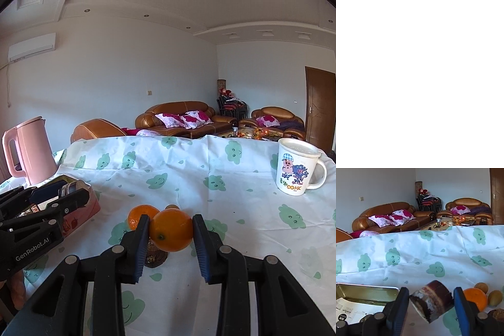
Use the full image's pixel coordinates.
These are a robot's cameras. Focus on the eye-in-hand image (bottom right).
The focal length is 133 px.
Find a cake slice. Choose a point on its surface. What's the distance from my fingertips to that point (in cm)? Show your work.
Where the fingertips would meet: pixel (431, 291), depth ≈ 13.1 cm
Cake slice: pixel (432, 300), depth ≈ 10.6 cm
Ahead = object depth - fingertip depth = 10.6 - 13.1 = -2.5 cm
Right of the fingertips ≈ 0.1 cm
Down from the fingertips ≈ 0.1 cm
Total distance = √(ahead² + right² + down²) = √((-2.5)² + 0.1² + 0.1²) = 2.5 cm
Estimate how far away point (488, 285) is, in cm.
24.6
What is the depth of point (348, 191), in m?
2.06
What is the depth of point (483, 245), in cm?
40.9
